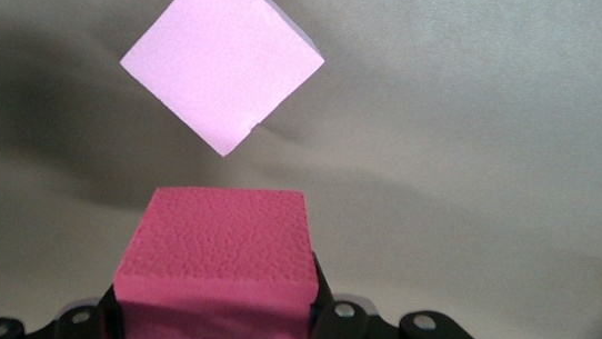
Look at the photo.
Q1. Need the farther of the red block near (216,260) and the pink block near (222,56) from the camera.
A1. the pink block

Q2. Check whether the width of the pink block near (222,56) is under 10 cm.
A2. yes

